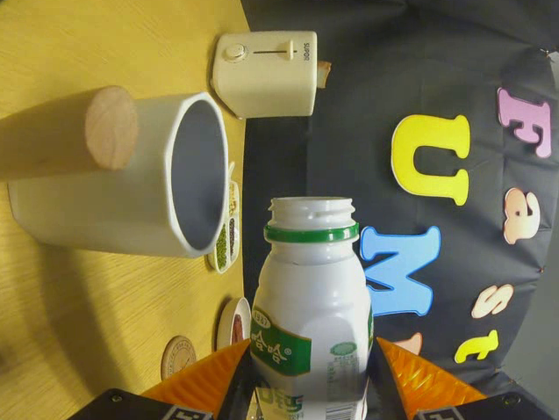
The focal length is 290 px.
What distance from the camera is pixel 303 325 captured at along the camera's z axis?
0.096 m

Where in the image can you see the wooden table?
(39,316)

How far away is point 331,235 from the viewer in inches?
4.07

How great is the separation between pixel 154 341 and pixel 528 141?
156.6 centimetres

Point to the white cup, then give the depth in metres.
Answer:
(127, 179), 0.095 metres

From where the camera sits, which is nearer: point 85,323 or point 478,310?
point 85,323

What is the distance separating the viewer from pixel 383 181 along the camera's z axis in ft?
3.073

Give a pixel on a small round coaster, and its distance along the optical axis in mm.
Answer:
(179, 357), 287 mm

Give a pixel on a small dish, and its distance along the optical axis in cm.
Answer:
(233, 323), 47.5 cm

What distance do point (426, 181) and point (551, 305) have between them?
3.889ft

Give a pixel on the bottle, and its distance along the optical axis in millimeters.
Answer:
(313, 323), 96 millimeters

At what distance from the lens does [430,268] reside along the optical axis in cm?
93.6

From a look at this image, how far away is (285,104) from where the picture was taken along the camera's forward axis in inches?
22.55

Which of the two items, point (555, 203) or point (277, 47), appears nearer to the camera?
point (277, 47)

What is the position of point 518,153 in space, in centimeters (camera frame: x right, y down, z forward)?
(105.6, -32.6, 94.9)

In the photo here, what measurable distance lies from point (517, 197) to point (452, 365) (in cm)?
95.5

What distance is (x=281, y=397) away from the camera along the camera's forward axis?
0.101m

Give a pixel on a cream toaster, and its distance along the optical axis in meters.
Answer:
(266, 73), 0.488 meters

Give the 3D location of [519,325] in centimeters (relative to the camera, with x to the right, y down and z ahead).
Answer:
(119.7, 66.0, 96.4)

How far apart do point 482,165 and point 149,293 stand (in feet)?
3.963

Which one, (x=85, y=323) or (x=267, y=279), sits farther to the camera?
(x=85, y=323)

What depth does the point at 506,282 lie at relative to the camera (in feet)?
3.109

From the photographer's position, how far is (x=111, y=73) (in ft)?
0.647
